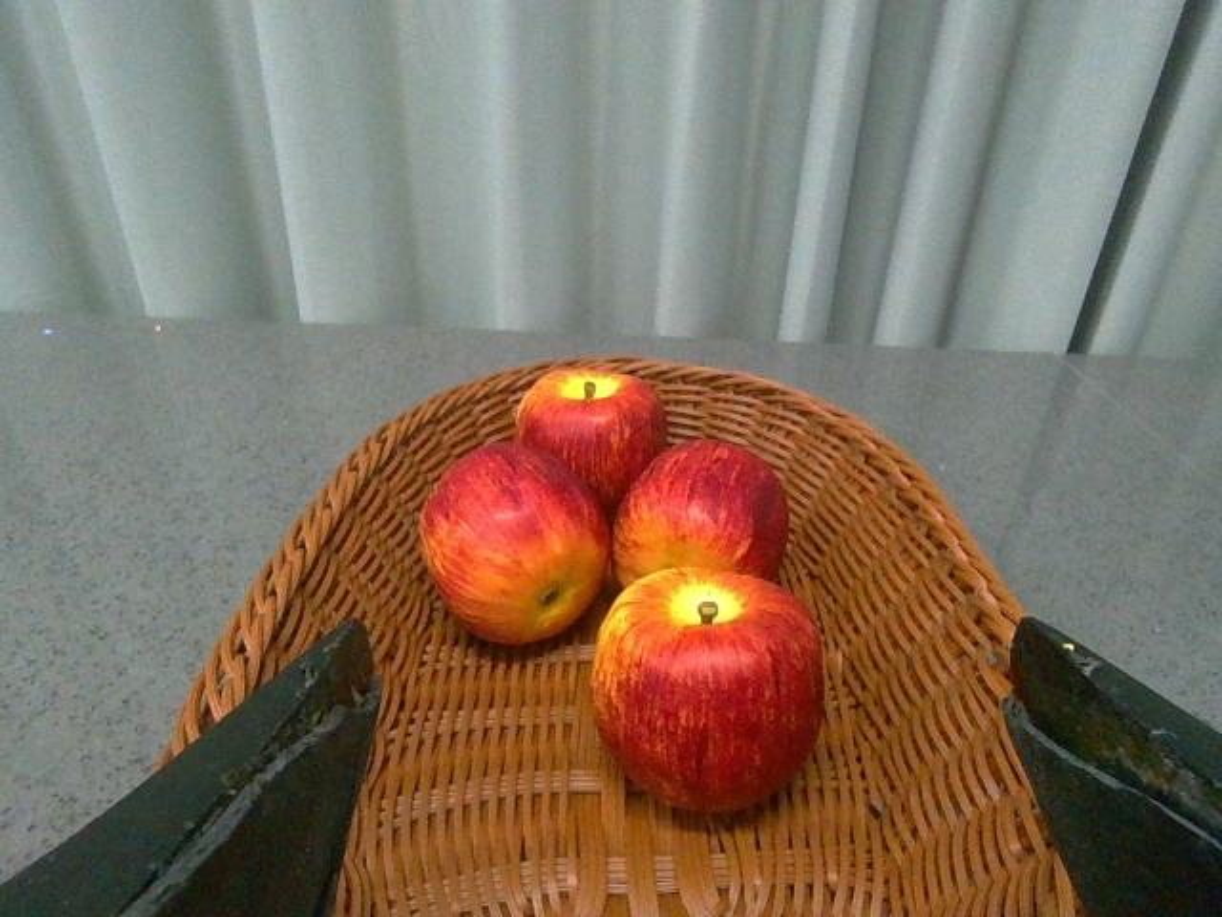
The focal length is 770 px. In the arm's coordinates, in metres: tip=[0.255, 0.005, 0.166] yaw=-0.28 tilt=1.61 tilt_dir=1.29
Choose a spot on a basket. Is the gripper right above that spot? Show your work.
Basket: pixel (898, 633)
Going straight down, the gripper lands: below the image
Offset right in the image ≈ 0.097 m
Offset up in the image ≈ 0.132 m
Image right, in the arm's axes = (cos(yaw), sin(yaw)) = (cos(-0.28), sin(-0.28)) = (0.961, -0.276)
Image up, in the arm's axes = (-sin(yaw), cos(yaw)) = (0.276, 0.961)
Move = offset right × image right + offset up × image up = 0.097 × (0.961, -0.276) + 0.132 × (0.276, 0.961) = (0.130, 0.100) m
Goal = tip + move = (0.255, 0.005) + (0.130, 0.100) = (0.385, 0.105) m
Length of the move = √(0.130² + 0.100²) = 0.164 m
Lined up (within 0.02 m)? 0.164 ≥ 0.02, so no
